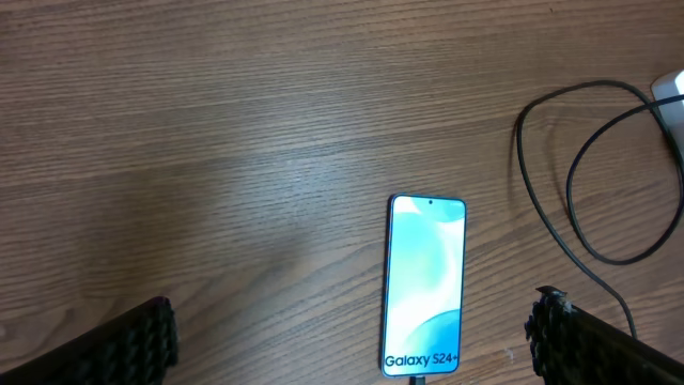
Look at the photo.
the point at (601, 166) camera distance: 0.381 meters
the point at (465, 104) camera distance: 0.336 meters
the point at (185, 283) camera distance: 0.263 meters
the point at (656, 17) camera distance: 0.412 meters
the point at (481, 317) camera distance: 0.333 meters
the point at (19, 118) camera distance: 0.238 meters
